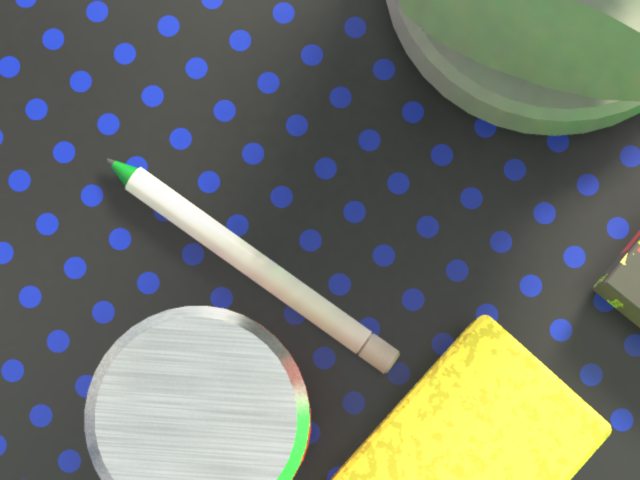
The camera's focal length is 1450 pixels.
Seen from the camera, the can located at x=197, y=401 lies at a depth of 47 cm.
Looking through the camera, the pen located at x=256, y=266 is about 58 cm away.
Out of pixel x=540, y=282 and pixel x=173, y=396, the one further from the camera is pixel x=540, y=282.
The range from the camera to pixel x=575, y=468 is 54 cm.
